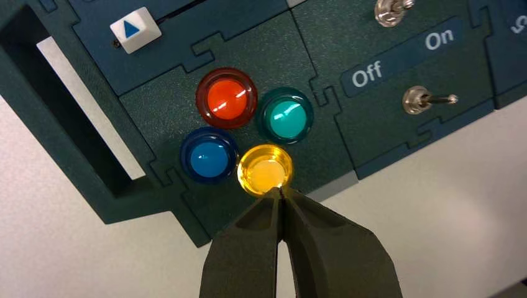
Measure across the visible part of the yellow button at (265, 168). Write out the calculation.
Actual span: about 3.3 cm
Opposite edges: (238, 179), (291, 158)
Apparent span = sqrt((291 - 238)^2 + (179 - 158)^2) = 57 px
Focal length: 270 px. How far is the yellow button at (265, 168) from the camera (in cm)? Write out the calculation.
Depth = focal length * actual span / apparent span = 270 * 3.3 / 57 = 15.6 cm
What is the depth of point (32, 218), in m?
0.235
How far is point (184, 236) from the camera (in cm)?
26.2
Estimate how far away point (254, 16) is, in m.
0.137
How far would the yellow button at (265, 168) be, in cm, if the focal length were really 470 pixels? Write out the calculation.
Depth = focal length * actual span / apparent span = 470 * 3.3 / 57 = 27.2 cm
